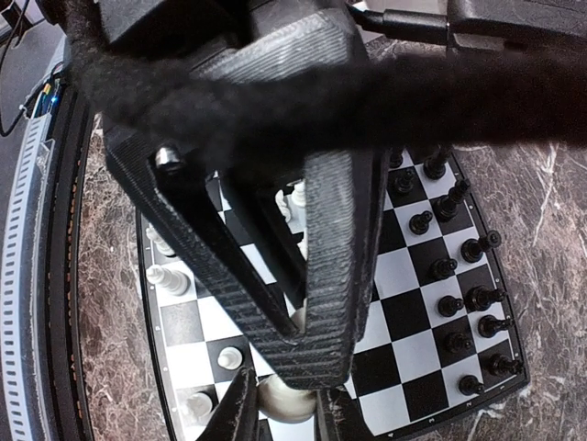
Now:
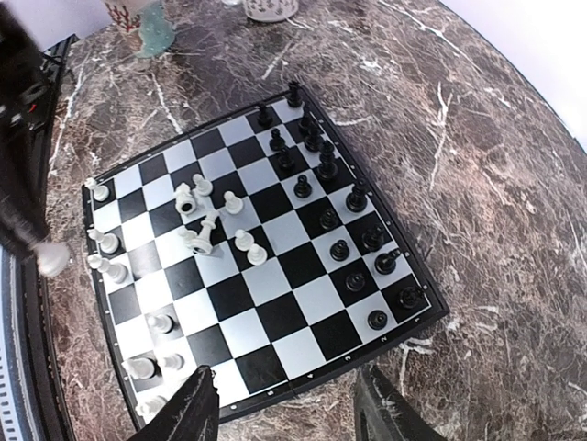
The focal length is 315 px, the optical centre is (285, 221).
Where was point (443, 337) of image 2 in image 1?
[514, 403]
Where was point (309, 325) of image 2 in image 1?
[402, 383]
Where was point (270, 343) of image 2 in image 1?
[356, 397]
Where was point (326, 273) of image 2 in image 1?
[430, 328]
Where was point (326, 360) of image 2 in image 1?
[411, 421]
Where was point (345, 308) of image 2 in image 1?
[441, 368]
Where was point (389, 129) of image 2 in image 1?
[503, 166]
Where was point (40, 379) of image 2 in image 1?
[59, 379]
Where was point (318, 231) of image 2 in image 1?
[429, 277]
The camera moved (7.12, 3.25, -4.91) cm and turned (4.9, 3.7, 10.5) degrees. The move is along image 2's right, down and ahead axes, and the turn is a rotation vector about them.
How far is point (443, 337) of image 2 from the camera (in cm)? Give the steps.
In image 1: (514, 403)
Lens distortion: too large to triangulate
Estimated depth ~ 23.5 cm
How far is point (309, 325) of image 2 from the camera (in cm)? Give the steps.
In image 1: (402, 383)
Lens distortion: too large to triangulate
Estimated depth ~ 23.5 cm
